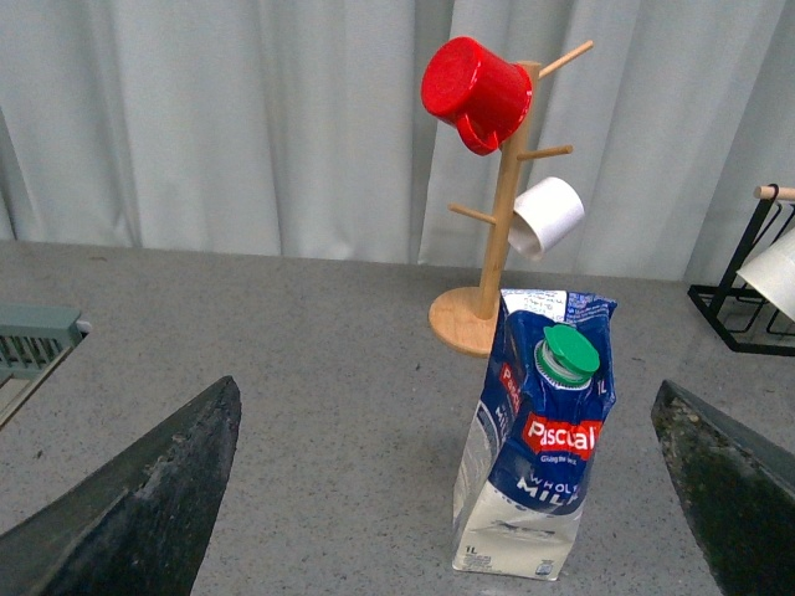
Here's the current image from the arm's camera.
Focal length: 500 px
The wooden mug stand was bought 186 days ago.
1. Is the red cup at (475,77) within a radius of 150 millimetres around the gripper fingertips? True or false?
false
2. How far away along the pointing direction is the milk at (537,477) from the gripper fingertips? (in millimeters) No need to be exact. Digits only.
97
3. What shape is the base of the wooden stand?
Round, like a flat disc
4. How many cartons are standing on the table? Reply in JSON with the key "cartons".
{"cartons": 1}
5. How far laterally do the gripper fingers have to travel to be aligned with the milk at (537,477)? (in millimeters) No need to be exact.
right: 62
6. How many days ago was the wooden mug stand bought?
The wooden mug stand was bought 186 days ago.
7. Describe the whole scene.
A grey tabletop stands in front of a pale curtain, with a milk carton near the front and a wooden mug stand behind it holding a red mug and a white one. A black rack with a white item is partly visible at the right edge, and a grey-green slatted object is partly visible at the left. Two dark gripper fingers reach in from the lower sides.
